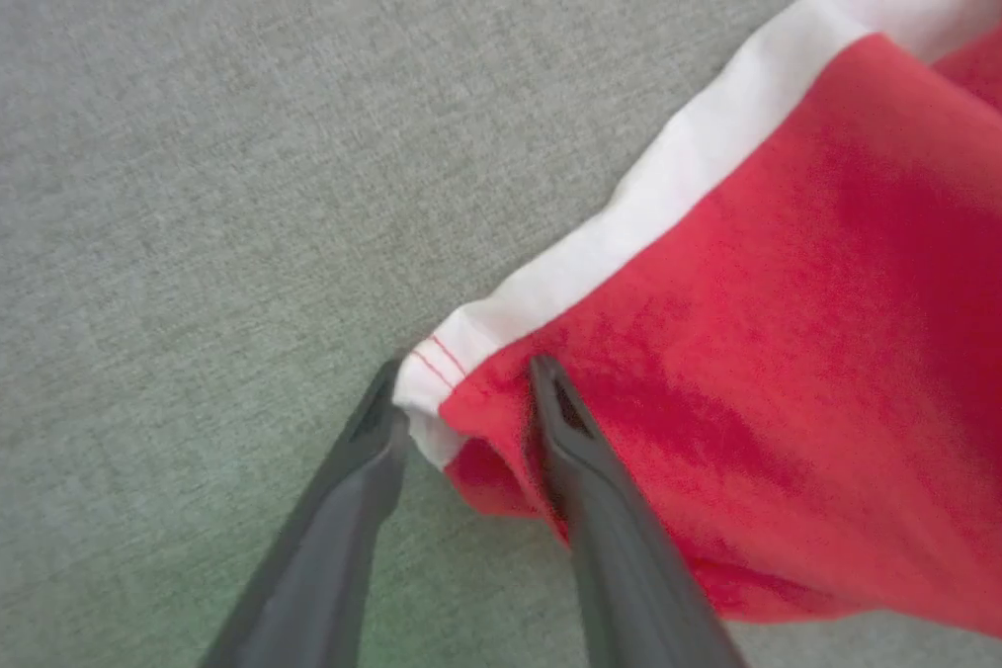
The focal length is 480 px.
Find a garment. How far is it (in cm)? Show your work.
Position in the image: (763, 346)
Edge pixels: (741, 46), (741, 620)
Apparent span = 620 - 46 = 574 px
True span ≈ 12.2 cm
Distance from the camera = focal length * true span / apparent span = 480 * 12.2 / 574 = 10.2 cm
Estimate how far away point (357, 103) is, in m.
0.099
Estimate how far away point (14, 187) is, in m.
0.097
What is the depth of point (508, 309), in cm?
9.8
